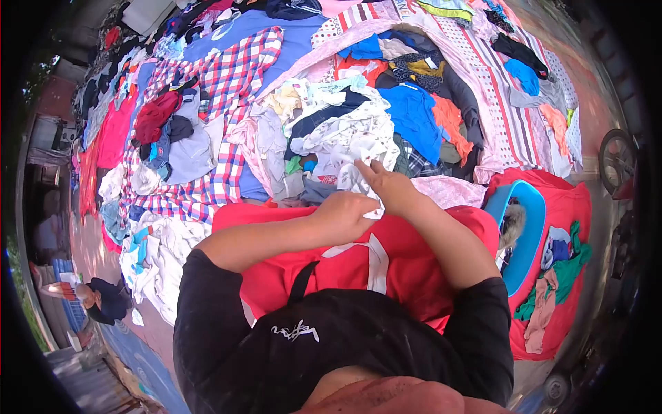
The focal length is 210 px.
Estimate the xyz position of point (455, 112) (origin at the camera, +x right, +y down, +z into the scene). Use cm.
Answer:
(53.3, -35.0, 71.1)

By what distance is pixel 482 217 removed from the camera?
1.193 feet

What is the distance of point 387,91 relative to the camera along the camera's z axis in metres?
0.797

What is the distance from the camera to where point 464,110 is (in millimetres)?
680

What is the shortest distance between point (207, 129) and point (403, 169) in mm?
1045

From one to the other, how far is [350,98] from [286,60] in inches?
22.88

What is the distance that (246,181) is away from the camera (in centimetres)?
96.7

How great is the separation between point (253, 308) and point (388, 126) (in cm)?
66.8

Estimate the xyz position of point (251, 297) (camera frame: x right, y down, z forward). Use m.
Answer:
(-0.174, 0.234, 0.429)

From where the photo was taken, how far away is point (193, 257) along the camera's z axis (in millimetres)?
327

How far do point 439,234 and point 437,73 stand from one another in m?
0.827

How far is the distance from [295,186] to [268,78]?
67.8cm

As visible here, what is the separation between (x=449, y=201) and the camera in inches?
25.03

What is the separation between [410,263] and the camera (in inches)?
17.74

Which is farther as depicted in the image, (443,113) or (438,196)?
(443,113)

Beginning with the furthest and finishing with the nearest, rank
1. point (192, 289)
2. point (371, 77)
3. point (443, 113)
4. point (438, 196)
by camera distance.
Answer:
point (371, 77) → point (443, 113) → point (438, 196) → point (192, 289)

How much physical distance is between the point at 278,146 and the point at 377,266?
0.667 metres

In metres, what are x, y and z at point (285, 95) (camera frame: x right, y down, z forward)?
(-0.188, -0.463, 0.882)

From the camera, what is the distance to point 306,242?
1.088 ft

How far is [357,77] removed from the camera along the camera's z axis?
2.862 feet

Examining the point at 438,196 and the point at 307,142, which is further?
the point at 307,142

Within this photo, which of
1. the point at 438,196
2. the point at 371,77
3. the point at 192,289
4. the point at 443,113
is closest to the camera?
the point at 192,289

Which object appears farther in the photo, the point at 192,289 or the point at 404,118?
the point at 404,118
